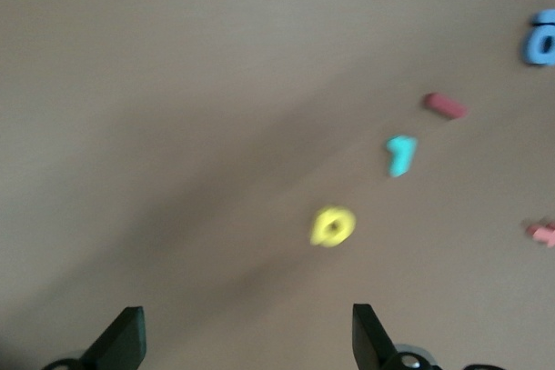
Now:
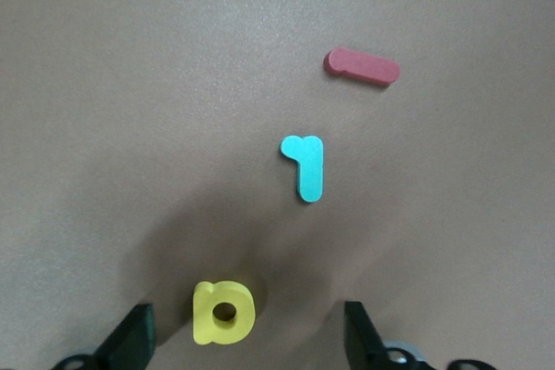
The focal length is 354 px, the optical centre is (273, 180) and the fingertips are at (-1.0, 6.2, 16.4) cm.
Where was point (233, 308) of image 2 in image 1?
[335, 226]
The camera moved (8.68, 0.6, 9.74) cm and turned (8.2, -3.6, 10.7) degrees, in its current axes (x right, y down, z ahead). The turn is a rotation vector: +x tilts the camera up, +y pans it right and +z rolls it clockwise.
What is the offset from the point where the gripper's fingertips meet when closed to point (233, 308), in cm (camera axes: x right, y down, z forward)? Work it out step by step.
Same point in image 1: (335, 226)
Lens distortion: small
Corrected for the turn = (335, 226) rotated by (-8.2, 3.6, -10.7) degrees = (373, 264)
Disparity in x = 373 - 233 = 140 px
Pixels from centre = 373 - 273 = 100 px
Depth = (focal length * move right - pixels from centre * move ahead) / disparity = (354 * 8.68 - 100 * 9.74) / 140 = (3072.72 - 974) / 140 = 2098.72 / 140 = 15.0 cm
Right of the camera = (x - centre x) * depth / focal length = (233 - 273) * 15.0 / 354 = -1.7 cm
Down from the camera = (y - centre y) * depth / focal length = (308 - 180) * 15.0 / 354 = 5.4 cm
Offset = (right, down, depth) - fingertips = (-1.7, 5.4, 15.0) - (-1.0, 6.2, 16.4) = (-0.7, -0.8, -1.4) cm
Would closing now pinch that exact spot? yes
